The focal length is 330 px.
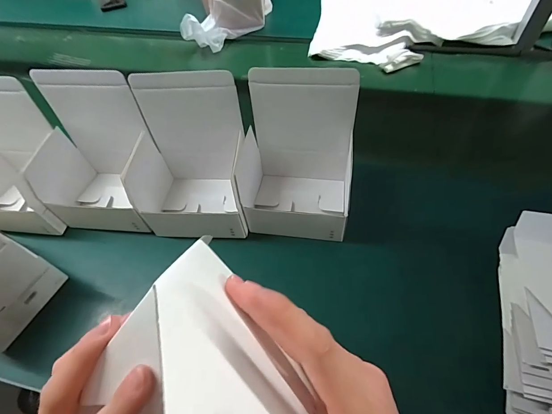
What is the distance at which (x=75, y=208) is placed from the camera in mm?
535

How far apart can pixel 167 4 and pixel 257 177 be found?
0.902 m

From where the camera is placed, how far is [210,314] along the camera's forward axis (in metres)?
0.187

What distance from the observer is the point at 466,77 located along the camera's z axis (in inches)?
32.65

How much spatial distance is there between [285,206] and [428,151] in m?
0.332

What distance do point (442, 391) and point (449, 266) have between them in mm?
167

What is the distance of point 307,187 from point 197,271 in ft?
1.131

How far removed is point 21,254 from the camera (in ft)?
1.361

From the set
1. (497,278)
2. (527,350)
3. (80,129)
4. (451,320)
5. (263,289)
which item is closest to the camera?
(263,289)

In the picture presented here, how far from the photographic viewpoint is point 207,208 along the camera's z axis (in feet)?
1.744

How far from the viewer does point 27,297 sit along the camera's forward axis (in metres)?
0.437

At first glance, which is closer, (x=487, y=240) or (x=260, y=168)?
(x=487, y=240)

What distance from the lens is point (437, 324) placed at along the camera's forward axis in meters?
0.469

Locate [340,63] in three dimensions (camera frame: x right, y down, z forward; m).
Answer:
(0.154, -0.345, 0.791)

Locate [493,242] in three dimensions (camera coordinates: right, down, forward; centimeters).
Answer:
(28.1, 4.5, 42.5)

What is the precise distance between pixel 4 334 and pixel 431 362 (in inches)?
22.53

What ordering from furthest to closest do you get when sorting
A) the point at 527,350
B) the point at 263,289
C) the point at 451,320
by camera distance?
the point at 451,320, the point at 527,350, the point at 263,289

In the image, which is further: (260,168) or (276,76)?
(260,168)

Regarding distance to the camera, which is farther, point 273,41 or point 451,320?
point 273,41

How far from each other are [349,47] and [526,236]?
1.853 feet

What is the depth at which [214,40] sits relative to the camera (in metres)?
0.839

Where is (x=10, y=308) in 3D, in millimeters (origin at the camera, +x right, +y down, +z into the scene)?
(-339, 129, 420)

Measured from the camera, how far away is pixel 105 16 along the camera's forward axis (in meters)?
1.040
